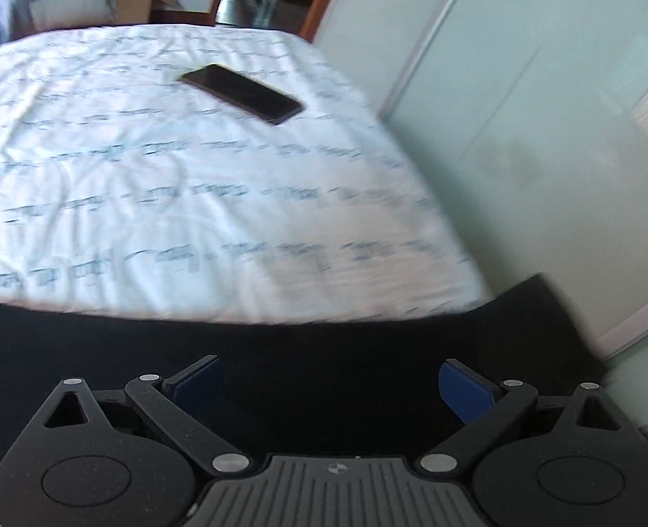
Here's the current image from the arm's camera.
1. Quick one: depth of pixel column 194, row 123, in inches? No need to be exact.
Maybe 13 inches.
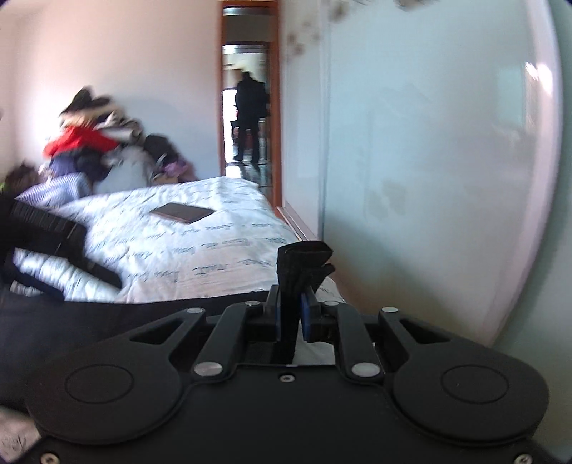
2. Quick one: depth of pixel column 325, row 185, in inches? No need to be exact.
Maybe 36 inches.
